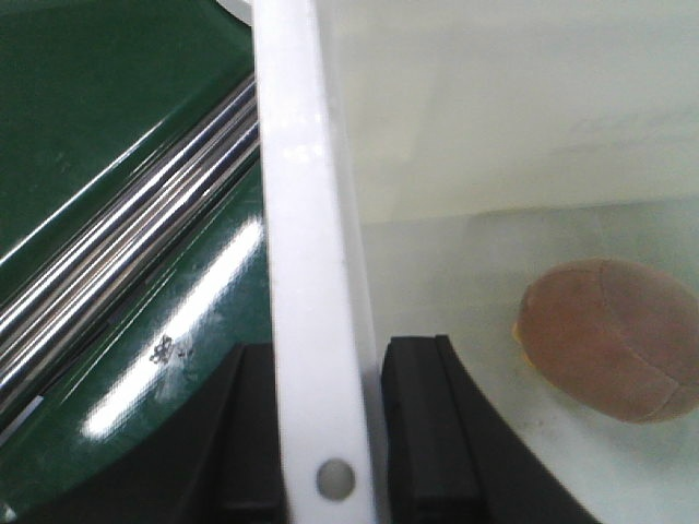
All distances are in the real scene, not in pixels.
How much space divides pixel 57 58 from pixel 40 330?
1.045ft

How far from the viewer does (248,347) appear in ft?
0.345

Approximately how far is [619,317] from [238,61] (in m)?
0.488

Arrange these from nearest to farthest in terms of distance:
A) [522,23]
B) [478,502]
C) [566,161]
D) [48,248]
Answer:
[478,502] → [522,23] → [566,161] → [48,248]

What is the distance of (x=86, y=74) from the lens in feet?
1.915

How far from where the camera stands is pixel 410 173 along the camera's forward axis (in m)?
0.282

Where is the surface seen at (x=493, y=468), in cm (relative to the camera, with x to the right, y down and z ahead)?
(2.1, 3.1, 7.3)

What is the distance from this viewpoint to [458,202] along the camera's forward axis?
327 mm

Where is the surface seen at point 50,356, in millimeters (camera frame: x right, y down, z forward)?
(-223, 92, 430)

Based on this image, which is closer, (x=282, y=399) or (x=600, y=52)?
(x=282, y=399)

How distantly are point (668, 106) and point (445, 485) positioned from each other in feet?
0.781

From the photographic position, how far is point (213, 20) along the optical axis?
2.082 ft

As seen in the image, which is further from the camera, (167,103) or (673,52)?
(167,103)

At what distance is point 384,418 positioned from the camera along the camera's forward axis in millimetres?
90

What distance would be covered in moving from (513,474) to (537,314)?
8.70 inches

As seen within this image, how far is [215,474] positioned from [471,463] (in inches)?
1.38

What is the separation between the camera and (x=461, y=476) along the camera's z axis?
7.4cm

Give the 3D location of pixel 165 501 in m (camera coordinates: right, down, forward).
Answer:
(-0.020, 0.031, 0.064)

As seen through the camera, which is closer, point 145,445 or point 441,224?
point 145,445

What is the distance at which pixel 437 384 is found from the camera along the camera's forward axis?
9.1 cm

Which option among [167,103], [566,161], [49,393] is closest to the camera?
[566,161]

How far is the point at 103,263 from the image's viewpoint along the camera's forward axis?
469 mm

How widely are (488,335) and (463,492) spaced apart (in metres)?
0.256
